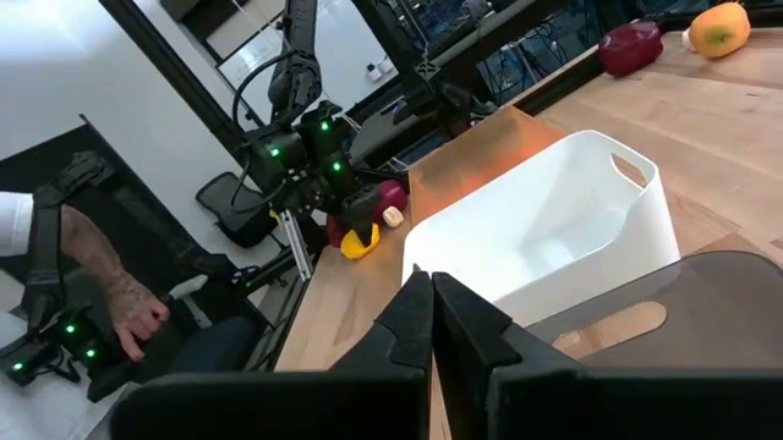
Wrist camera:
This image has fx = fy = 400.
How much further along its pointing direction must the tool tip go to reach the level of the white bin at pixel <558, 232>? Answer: 26.6cm
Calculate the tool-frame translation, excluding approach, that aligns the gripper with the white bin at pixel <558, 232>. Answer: 14.3cm right; 9.2cm down
